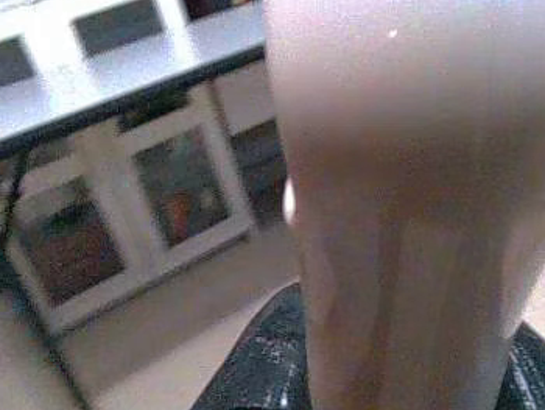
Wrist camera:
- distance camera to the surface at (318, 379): 6.1cm
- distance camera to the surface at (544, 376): 6.1cm
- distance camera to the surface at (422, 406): 5.6cm
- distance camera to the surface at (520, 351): 6.4cm
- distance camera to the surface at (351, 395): 5.8cm
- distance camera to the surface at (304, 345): 6.7cm
